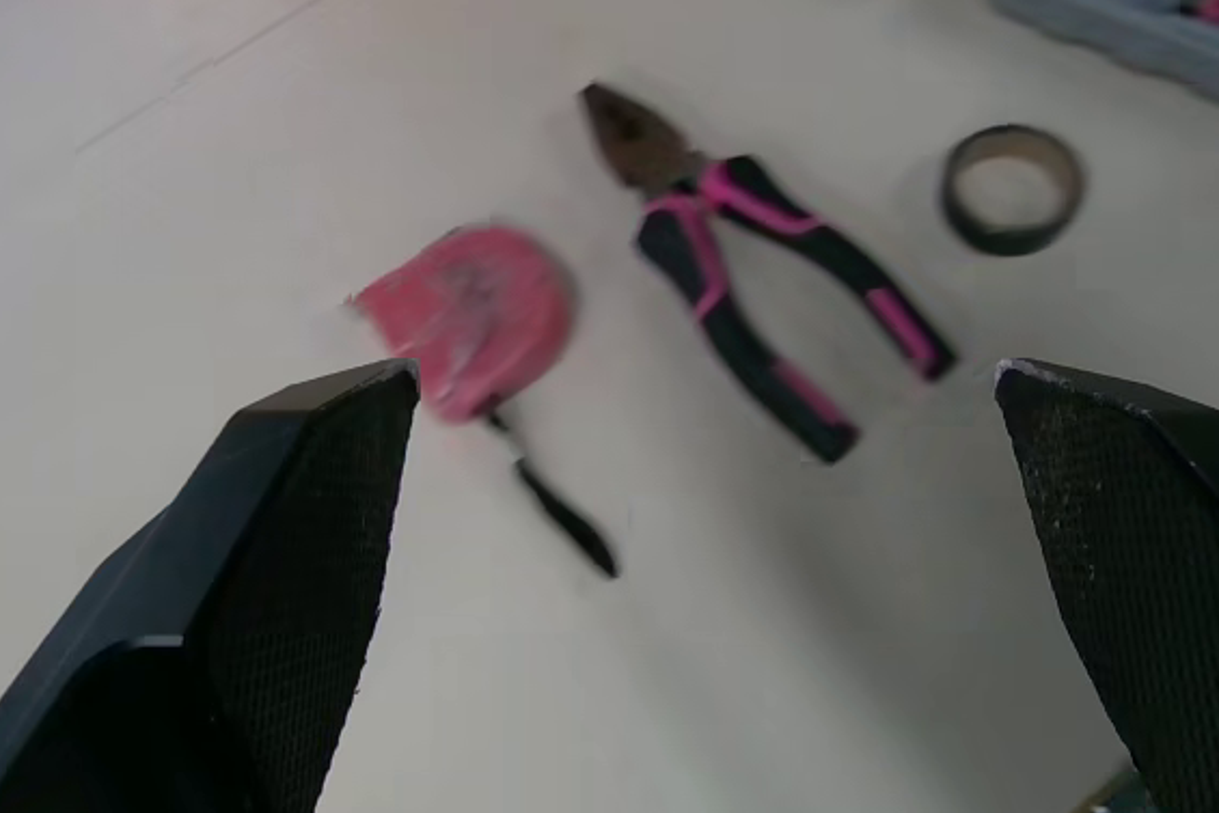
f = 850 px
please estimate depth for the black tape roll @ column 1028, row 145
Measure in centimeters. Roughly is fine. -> about 27 cm
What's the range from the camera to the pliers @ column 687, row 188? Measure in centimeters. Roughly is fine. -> about 28 cm
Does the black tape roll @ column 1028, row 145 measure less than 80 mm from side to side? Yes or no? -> yes
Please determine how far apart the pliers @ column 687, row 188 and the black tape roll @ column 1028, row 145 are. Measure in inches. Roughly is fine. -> about 4 in
